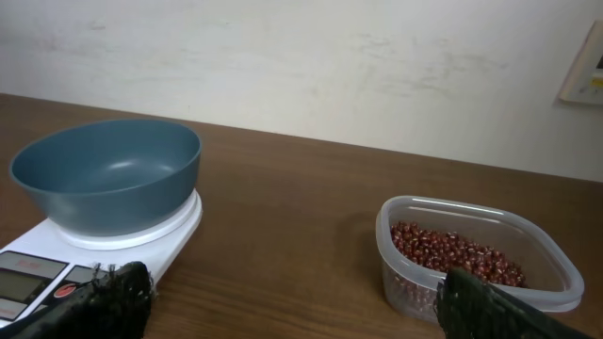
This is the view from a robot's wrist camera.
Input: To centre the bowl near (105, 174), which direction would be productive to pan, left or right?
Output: Left
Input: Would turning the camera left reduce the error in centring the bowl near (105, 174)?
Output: Yes
